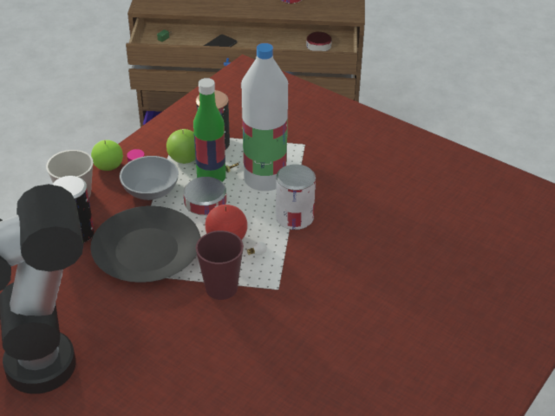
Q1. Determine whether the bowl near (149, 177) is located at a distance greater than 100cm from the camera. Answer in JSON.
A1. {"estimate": true}

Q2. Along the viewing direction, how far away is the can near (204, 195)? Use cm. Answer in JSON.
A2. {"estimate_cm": 184}

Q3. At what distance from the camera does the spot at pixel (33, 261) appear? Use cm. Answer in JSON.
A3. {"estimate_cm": 135}

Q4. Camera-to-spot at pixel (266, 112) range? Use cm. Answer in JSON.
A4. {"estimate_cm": 178}

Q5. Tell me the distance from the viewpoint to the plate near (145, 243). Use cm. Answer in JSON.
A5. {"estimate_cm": 179}

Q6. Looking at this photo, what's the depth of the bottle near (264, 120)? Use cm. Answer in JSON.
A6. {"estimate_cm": 179}

